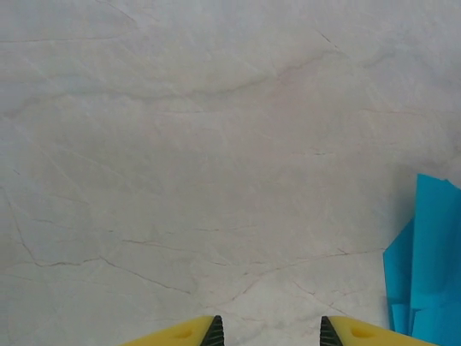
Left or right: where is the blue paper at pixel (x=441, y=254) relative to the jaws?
Right, as far as I can tell.

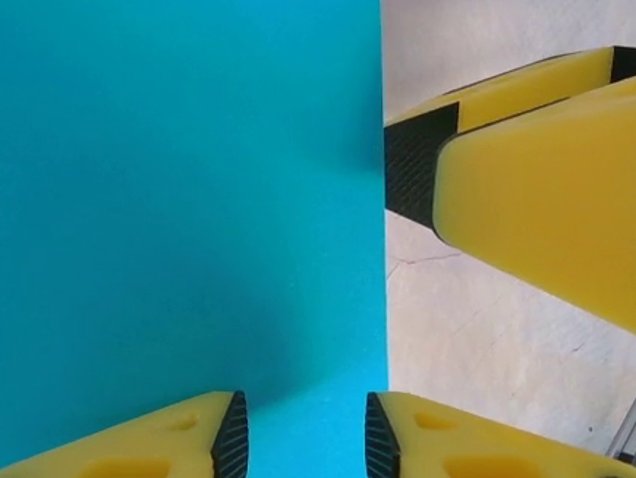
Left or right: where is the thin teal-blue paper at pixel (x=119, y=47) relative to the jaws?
Left, as far as I can tell.

